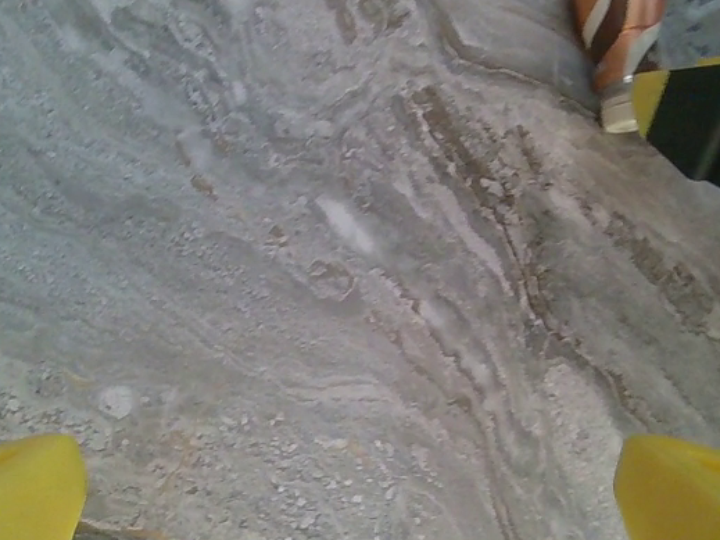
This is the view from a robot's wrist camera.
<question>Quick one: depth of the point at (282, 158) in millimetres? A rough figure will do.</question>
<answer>225</answer>
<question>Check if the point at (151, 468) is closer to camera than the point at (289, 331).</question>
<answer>yes</answer>
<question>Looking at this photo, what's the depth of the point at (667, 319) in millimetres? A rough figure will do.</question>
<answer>358</answer>
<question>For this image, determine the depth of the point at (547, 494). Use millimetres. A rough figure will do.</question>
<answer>271</answer>
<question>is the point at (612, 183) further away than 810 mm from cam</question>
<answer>no</answer>
